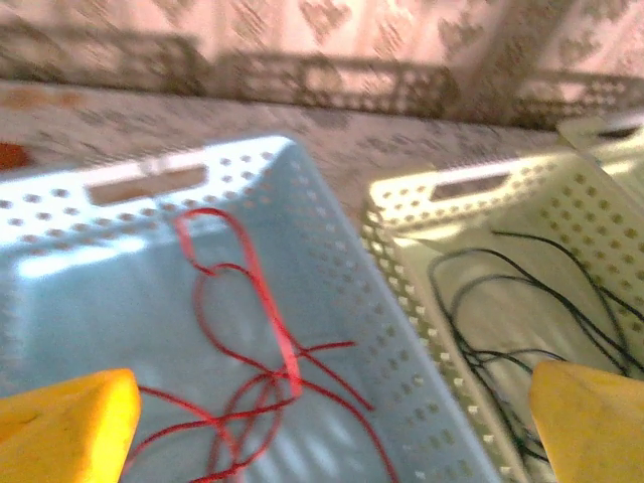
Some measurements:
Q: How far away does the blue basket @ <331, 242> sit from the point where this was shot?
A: ~0.260 meters.
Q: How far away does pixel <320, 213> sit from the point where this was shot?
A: ~0.266 meters.
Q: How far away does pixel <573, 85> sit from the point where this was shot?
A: ~0.460 meters.
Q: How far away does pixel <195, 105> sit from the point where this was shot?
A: ~0.412 meters.
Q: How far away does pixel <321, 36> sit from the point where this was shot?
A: ~0.392 meters.
